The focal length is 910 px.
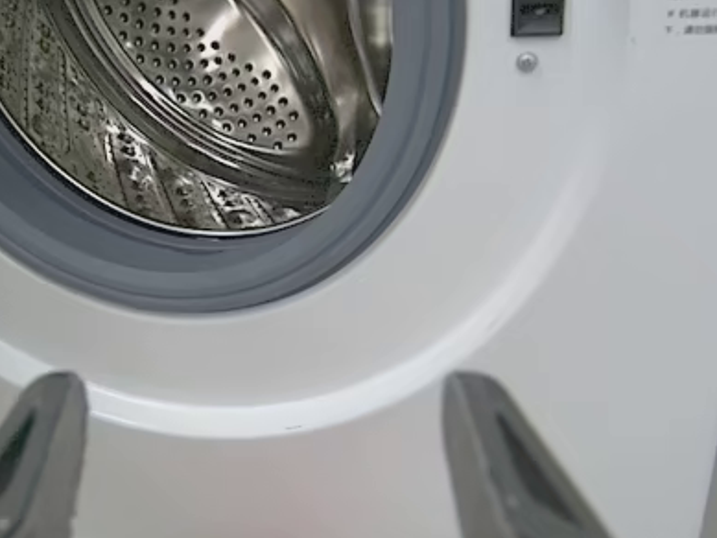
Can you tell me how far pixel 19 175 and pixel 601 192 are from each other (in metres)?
0.36

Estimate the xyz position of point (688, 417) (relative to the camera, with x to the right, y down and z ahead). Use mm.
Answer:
(167, 77, 484)

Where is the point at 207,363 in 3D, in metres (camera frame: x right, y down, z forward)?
(-0.096, 0.058, 0.559)

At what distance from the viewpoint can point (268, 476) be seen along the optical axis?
0.57 m

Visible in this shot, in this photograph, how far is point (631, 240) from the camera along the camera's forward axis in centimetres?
44.3

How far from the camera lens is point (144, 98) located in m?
0.89

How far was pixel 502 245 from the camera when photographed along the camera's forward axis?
1.569 feet

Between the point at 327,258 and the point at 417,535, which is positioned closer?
the point at 327,258

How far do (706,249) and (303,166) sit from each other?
52.3 cm

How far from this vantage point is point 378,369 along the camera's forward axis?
0.53m

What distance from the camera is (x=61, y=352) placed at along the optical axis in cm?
58.0

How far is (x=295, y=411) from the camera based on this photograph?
553 mm

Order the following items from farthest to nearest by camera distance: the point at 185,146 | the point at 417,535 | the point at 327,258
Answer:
the point at 185,146, the point at 417,535, the point at 327,258

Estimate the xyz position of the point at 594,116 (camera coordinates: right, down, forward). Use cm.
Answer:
(10.4, -6.8, 43.3)

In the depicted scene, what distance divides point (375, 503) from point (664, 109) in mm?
289

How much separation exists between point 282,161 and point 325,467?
1.377 ft

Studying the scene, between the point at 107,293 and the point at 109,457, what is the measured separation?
120 mm

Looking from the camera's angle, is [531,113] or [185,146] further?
[185,146]

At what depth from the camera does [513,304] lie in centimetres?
47.5

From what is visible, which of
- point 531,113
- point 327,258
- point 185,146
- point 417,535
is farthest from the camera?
point 185,146

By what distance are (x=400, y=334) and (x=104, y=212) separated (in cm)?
21.6

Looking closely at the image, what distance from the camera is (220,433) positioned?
565mm
